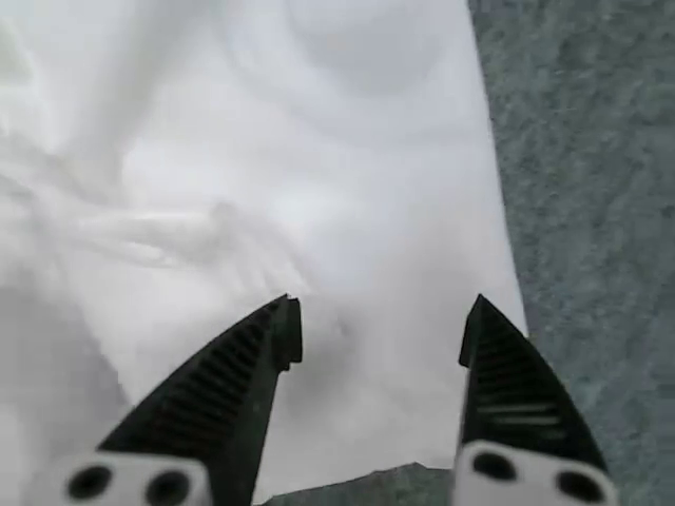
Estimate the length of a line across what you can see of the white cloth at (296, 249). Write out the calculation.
Physical size: about 15.2 cm
Edges: (53, 249), (508, 249)
Apparent size = 508 - 53 = 455 px
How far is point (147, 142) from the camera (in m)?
0.135
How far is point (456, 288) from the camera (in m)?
0.179
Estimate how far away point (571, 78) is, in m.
0.153
